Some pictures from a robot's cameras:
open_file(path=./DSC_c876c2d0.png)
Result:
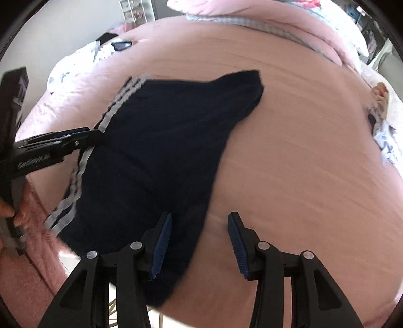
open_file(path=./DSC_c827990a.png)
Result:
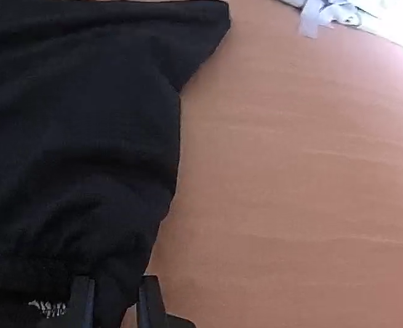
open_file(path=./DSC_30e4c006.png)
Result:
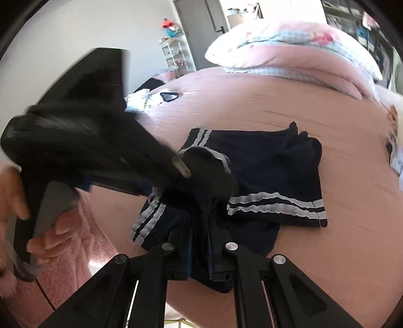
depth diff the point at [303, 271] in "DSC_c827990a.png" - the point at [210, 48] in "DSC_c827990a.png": -7.0 cm
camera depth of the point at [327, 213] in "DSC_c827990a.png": 16.9 cm
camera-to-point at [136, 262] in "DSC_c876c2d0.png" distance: 6.5 cm
